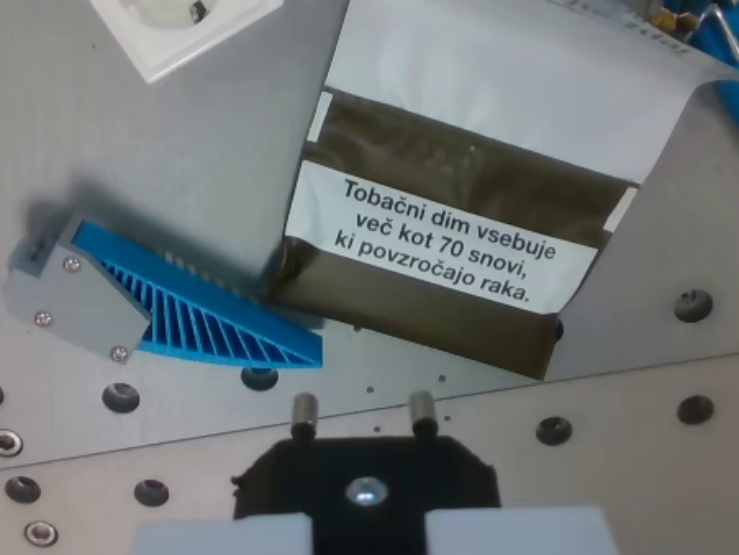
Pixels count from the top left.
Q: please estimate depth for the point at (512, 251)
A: 450 mm
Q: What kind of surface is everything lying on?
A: The things are on a grey metal-looking surface with round holes in it.
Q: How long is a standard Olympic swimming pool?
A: An Olympic swimming pool is 50 metres long.
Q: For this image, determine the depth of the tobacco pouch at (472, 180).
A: 437 mm
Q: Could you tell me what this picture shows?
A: A pouch with a printed tobacco smoke warning lies beside a blue ribbed finger-like part on a grey mount, with part of a white socket-like object above and a dark gripper at the bottom.
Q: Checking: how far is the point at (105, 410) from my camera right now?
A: 492 mm
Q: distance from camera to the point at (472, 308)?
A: 460 mm
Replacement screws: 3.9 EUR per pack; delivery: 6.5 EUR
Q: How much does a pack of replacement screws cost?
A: 3.9 EUR per pack
